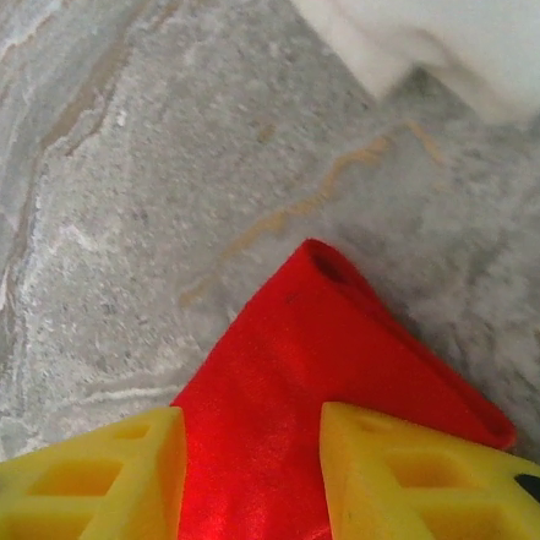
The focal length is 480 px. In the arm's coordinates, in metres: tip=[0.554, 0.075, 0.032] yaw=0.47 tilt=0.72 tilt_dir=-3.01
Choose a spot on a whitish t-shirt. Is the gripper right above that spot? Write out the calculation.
Whitish t-shirt: pixel (492, 15)
Where the gripper would land: (265, 419)
Offset right in the picture ≈ 0.039 m
Offset up in the picture ≈ 0.066 m
Picture right, in the arm's axes = (cos(yaw), sin(yaw)) = (cos(0.47), sin(0.47)) = (0.892, 0.453)
Picture up, in the arm's axes = (-sin(yaw), cos(yaw)) = (-0.453, 0.892)
Move = offset right × picture right + offset up × picture up = 0.039 × (0.892, 0.453) + 0.066 × (-0.453, 0.892) = (0.005, 0.077) m
Target = tip + move = (0.554, 0.075) + (0.005, 0.077) = (0.559, 0.152) m
Distance to move = √(0.005² + 0.077²) = 0.077 m
Lined up (within 0.02 m)? 0.077 ≥ 0.02, so no
